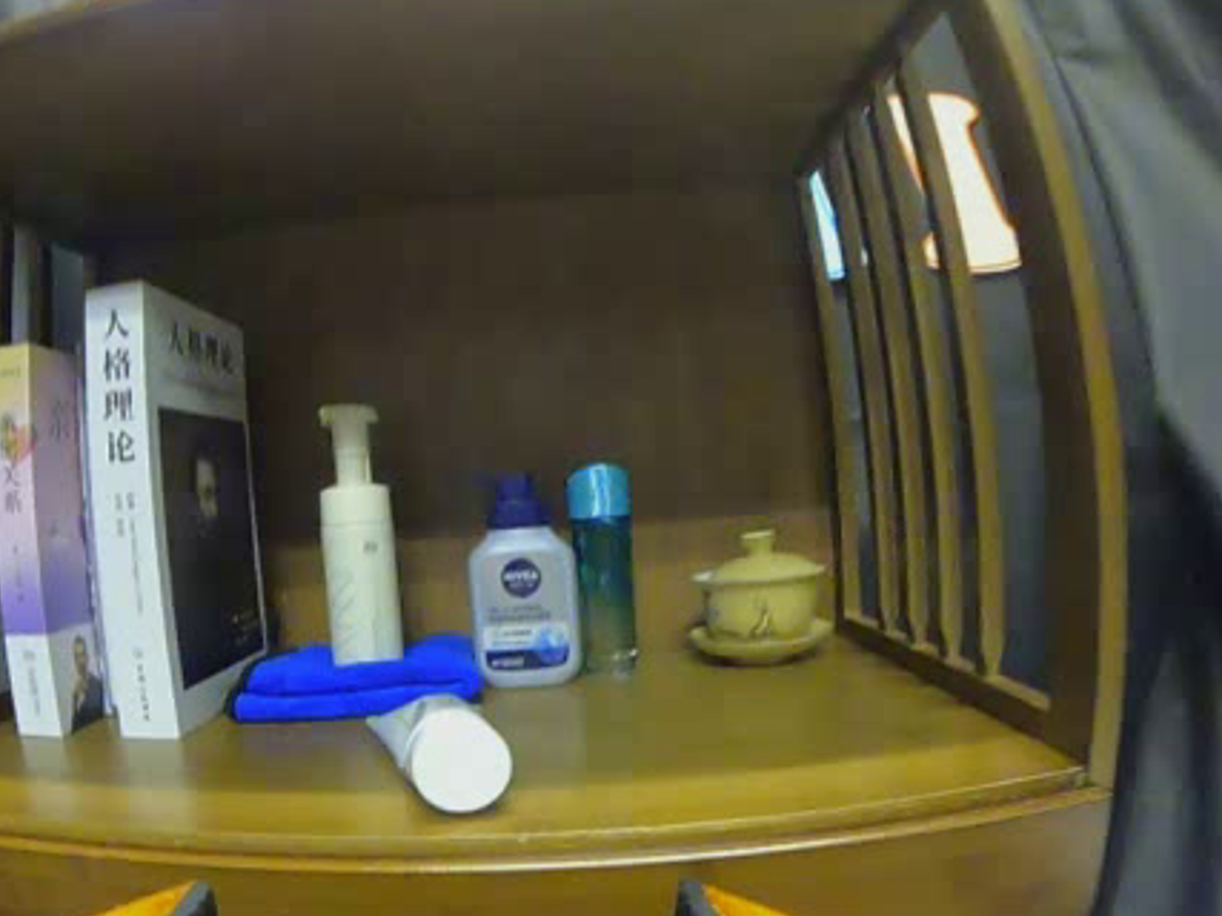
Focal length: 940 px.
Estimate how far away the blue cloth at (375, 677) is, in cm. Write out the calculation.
Real size ≈ 13.1 cm
Opposite edges: (242, 689), (479, 668)
Size in pixels = √((479 − 242)² + (689 − 668)²) = 238 px
Depth = focal length × real size / size in pixels = 940 × 13.1 / 238 = 51.7 cm
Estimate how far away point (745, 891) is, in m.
0.287
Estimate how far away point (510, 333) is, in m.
0.651
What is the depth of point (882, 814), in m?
0.294
